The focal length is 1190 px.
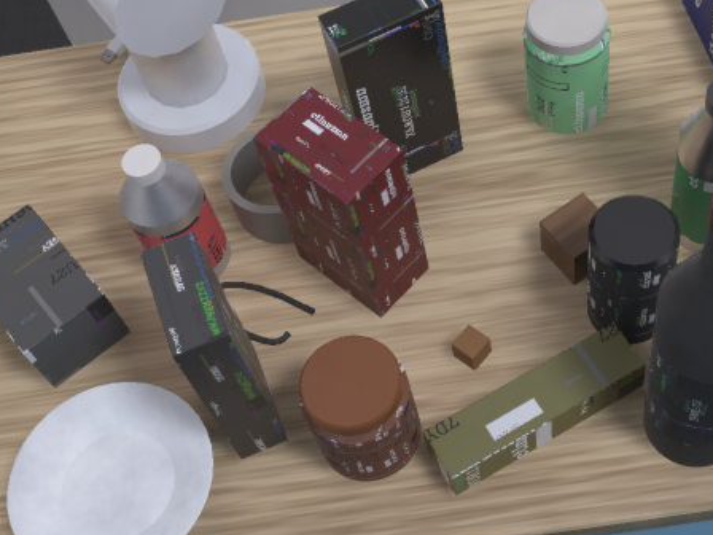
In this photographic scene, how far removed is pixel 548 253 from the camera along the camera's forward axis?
97.5 centimetres

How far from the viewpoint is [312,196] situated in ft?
2.86

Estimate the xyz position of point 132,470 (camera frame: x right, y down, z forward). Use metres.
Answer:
(-0.173, 0.157, 0.940)

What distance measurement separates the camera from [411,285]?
0.99m

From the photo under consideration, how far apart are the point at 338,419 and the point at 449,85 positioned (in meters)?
0.30

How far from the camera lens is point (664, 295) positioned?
0.73 metres

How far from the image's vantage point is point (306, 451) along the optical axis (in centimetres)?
92.9

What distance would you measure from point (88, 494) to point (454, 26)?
53.5 centimetres

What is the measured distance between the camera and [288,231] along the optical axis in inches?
39.89

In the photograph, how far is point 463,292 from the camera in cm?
97.7

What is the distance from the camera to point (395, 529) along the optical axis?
885 mm

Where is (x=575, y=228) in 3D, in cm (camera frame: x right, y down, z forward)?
(17.4, -3.1, 93.9)

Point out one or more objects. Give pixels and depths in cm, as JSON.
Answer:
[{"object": "box", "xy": [212, 344], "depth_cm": 78.3}, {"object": "cube", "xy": [471, 347], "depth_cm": 92.6}]
